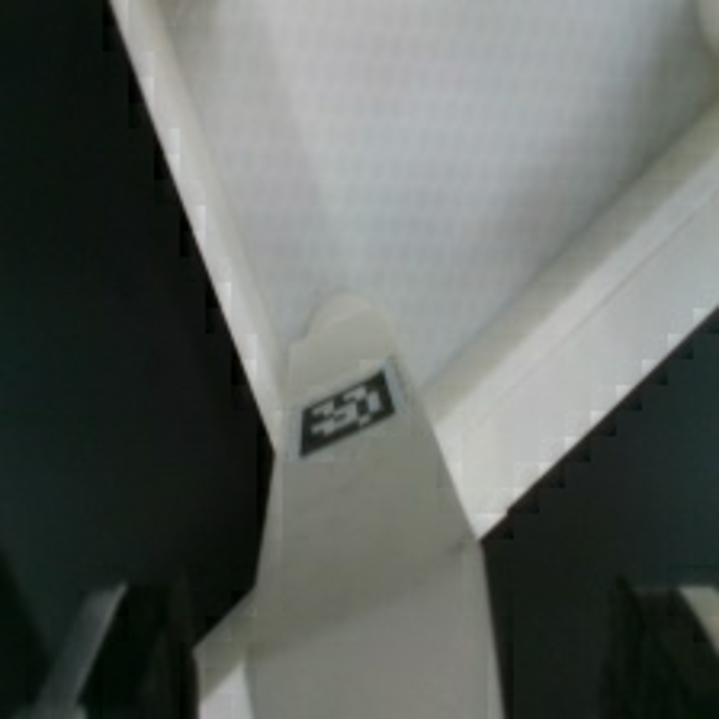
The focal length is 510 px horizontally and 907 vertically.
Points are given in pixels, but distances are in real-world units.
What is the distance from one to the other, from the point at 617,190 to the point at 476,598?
15.8 cm

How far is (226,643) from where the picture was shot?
19.1 centimetres

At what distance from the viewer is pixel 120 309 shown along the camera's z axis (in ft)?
0.603

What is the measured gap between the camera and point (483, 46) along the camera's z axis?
18.1 cm

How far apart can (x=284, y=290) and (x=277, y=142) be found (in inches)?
1.17

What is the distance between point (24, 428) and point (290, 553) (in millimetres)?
156

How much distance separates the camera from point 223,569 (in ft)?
0.655

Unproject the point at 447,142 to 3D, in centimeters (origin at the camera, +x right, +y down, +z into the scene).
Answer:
(3.0, -4.3, 18.4)

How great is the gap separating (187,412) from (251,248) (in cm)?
4.3

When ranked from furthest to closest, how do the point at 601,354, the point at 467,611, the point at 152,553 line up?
the point at 152,553, the point at 601,354, the point at 467,611

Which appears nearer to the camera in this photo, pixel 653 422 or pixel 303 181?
pixel 303 181

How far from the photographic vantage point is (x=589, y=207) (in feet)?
0.626

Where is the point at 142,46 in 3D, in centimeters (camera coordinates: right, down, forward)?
(-6.5, -5.1, 14.9)

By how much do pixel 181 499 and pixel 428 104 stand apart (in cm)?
12.5

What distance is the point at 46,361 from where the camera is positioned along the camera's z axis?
0.604 feet

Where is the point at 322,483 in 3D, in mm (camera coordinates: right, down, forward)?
(-8, 13, 92)

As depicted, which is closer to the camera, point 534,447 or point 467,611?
point 467,611

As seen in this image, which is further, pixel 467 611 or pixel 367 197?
pixel 367 197

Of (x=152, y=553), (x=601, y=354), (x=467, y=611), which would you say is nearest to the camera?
(x=467, y=611)

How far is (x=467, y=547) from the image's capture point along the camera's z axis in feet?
0.213

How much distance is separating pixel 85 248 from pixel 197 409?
0.163ft

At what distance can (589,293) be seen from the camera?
0.170m

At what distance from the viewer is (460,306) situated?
19.2cm
